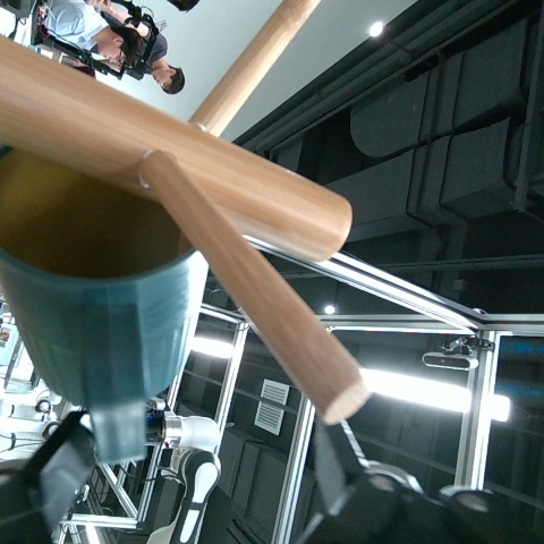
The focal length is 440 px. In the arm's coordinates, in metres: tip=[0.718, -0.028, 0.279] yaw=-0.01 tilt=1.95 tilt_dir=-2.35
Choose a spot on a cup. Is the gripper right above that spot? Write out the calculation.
Cup: pixel (100, 289)
Where the gripper would land: (144, 433)
Gap right in the picture ~ 0.068 m, ignoring height (the point only appears left of the landing spot because of the viewpoint)
Gap up in the picture ~ -0.008 m, ignoring height (the point only appears above the landing spot because of the viewpoint)
Picture right, in the arm's axes = (cos(yaw), sin(yaw)) = (cos(-0.01), sin(-0.01)) = (1.000, -0.010)
Picture up, in the arm's axes = (-sin(yaw), cos(yaw)) = (0.010, 1.000)
Move = gap right * picture right + gap up * picture up = 0.068 * (1.000, -0.010) + (-0.008) * (0.010, 1.000) = (0.068, -0.009) m
Goal = tip + move = (0.718, -0.028) + (0.068, -0.009) = (0.786, -0.037) m
Length of the move = sqrt(0.068**2 + (-0.009)**2) = 0.069 m
Lined up (within 0.02 m)? 0.069 >= 0.02, so no
